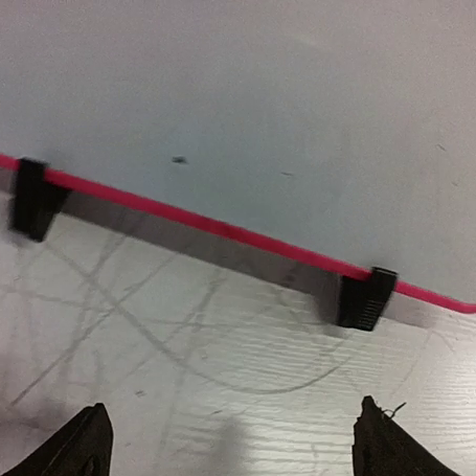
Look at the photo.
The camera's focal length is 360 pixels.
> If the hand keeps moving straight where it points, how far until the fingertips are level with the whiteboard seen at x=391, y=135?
The whiteboard seen at x=391, y=135: 2.8 inches.
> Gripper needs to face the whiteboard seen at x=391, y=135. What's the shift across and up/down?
About 2.4 inches to the right and 2.8 inches up.
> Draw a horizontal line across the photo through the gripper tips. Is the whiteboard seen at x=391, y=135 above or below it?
In the photo, the whiteboard seen at x=391, y=135 is above the gripper tips.
